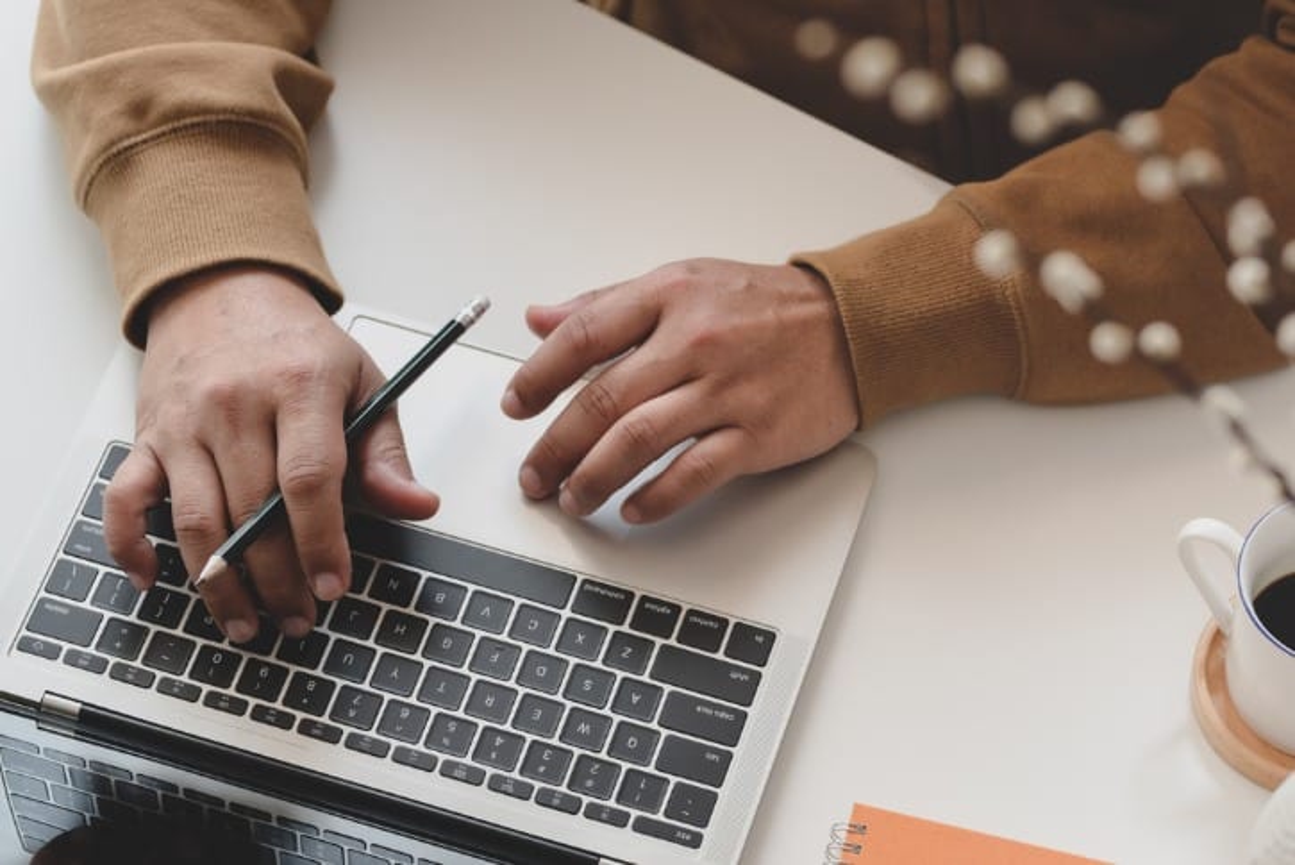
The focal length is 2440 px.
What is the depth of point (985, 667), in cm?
93.1
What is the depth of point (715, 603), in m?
0.93
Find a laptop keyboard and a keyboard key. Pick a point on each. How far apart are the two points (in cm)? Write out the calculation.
Laptop keyboard: at (440, 671), depth ~ 91.4 cm
Keyboard key: at (461, 560), depth ~ 93.6 cm
Gap across the image ~ 4.1 cm
Depth gap = 93.6 - 91.4 = 2.2 cm
Distance = sqrt(gap across the image**2 + depth gap**2) = sqrt(4.1**2 + 2.2**2) = 4.7 cm
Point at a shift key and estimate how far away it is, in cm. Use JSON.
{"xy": [706, 676], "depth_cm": 91.4}
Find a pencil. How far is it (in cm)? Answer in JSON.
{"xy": [350, 433], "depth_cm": 94.1}
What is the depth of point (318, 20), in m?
1.05
